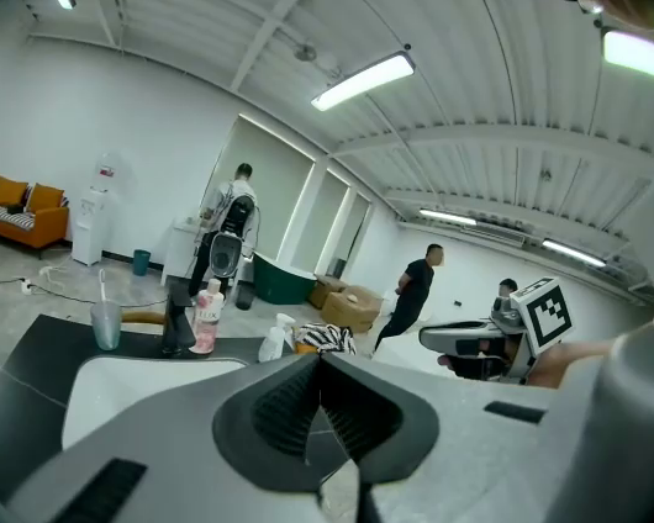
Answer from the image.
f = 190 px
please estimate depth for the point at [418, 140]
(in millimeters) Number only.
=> 1844
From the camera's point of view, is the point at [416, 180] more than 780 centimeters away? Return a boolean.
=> false
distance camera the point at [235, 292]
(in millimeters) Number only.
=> 2430
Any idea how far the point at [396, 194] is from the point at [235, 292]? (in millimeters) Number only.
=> 3709
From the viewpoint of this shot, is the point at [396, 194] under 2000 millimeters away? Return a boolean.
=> false
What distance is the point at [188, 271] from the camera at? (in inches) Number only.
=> 76.1
